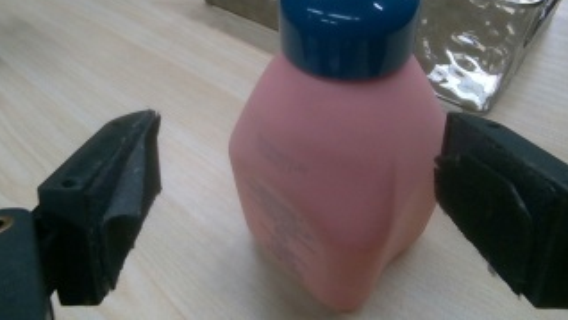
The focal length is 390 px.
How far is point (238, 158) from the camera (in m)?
0.141
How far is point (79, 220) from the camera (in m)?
0.064
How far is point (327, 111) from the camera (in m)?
0.107
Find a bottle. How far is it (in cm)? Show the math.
Position in the image: (334, 145)
Opposite edges: (267, 70), (441, 130)
Apparent size = √((441 − 267)² + (130 − 70)²) = 184 px
Real size ≈ 5.2 cm
Distance = focal length × real size / apparent size = 390 × 5.2 / 184 = 11.0 cm
